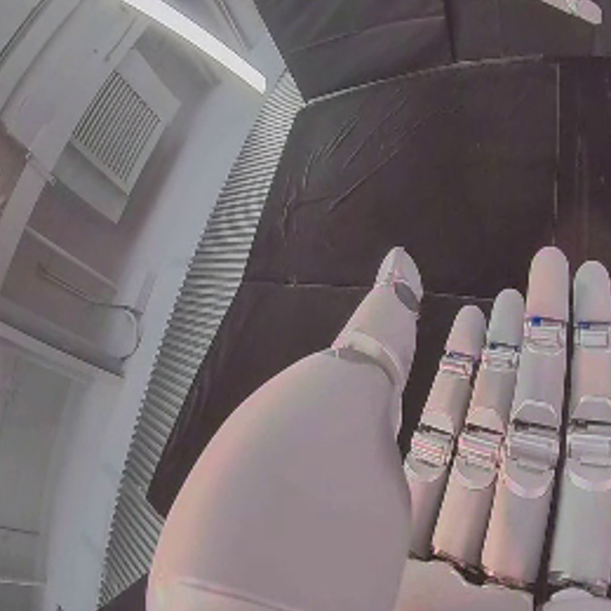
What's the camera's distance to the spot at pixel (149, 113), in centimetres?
207.7

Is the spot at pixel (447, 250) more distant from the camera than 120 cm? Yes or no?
no

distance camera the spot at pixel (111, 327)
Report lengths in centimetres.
187.7

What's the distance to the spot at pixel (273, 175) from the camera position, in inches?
55.3

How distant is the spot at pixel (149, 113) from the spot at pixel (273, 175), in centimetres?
135.7

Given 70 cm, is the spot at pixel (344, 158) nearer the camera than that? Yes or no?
no

